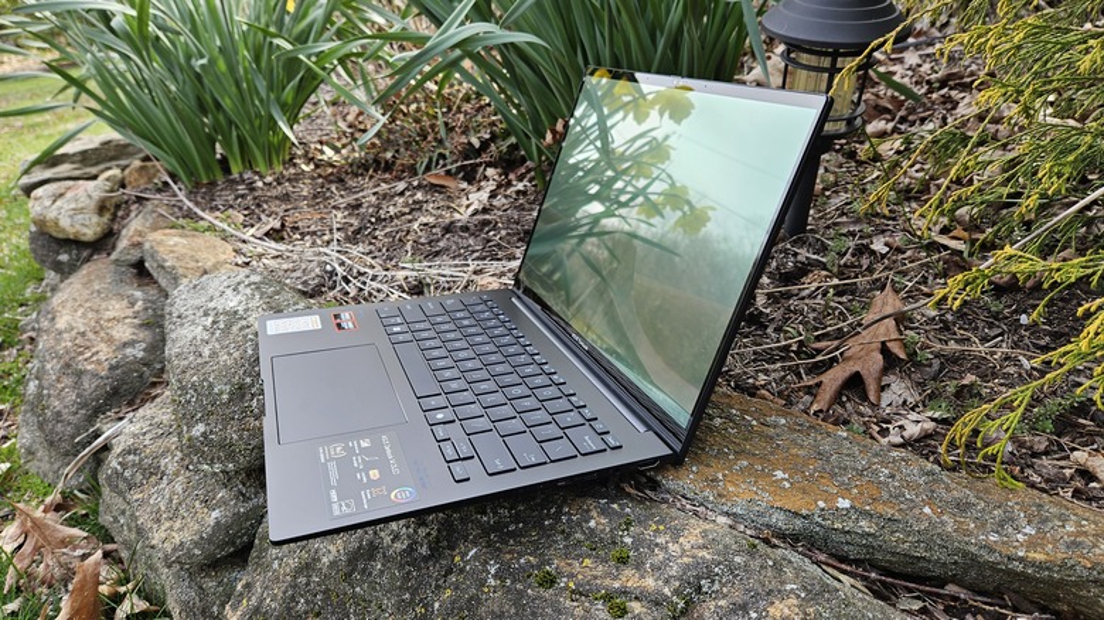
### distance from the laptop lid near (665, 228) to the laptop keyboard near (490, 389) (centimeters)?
13.2 cm

